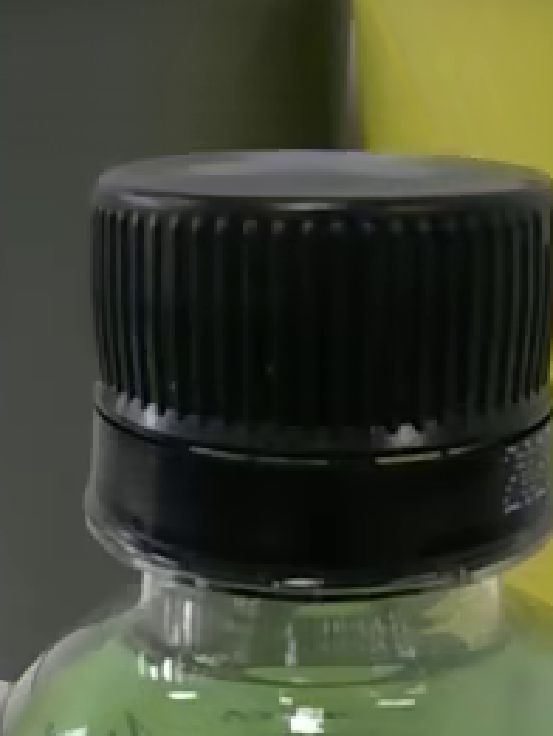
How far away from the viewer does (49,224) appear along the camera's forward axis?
30.6 cm

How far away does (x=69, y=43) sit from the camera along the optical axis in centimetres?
28.5

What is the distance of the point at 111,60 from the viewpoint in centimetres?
28.7

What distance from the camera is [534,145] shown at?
0.24 meters

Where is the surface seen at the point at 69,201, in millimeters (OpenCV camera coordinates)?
(-54, -43, 303)

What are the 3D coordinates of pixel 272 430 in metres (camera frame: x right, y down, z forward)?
(0.000, 0.004, 0.077)

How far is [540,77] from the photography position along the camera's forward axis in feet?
0.78

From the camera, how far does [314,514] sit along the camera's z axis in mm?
78

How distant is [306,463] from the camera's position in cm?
7.7

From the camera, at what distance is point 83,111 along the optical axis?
29.3 cm

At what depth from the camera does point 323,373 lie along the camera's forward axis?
0.08 meters
